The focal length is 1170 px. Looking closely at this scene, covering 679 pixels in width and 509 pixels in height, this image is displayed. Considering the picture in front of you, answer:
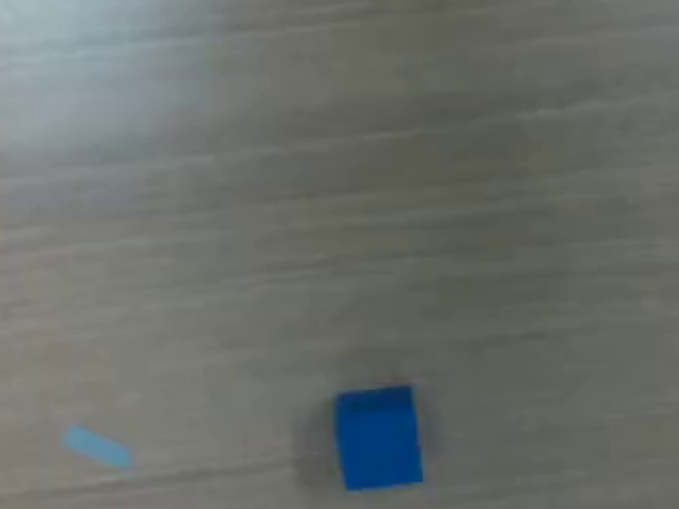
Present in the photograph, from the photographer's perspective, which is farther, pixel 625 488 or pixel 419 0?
pixel 625 488

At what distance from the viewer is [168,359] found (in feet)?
1.285

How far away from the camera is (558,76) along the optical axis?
1.232 ft

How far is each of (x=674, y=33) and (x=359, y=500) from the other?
0.608 feet

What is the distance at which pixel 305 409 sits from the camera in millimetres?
394

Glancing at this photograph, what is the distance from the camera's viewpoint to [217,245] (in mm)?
385

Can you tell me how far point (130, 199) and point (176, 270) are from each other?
0.027 m

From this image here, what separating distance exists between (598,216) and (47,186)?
0.179 meters

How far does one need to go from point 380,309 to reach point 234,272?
0.050m

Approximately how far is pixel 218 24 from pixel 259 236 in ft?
0.225

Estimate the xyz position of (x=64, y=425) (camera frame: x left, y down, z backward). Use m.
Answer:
(0.091, 0.057, -0.396)

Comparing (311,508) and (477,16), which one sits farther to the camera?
(311,508)

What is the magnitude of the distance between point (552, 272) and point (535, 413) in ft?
0.159

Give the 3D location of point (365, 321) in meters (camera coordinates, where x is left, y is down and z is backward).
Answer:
(-0.009, 0.022, -0.389)

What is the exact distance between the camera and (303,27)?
37.3 centimetres

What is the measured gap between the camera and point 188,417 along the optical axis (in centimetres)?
39.5

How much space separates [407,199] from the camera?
38.2 cm

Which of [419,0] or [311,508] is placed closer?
[419,0]

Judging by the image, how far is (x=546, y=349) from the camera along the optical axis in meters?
0.390

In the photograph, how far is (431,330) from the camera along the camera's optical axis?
390mm

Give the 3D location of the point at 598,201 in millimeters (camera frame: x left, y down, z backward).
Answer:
(-85, -17, -382)
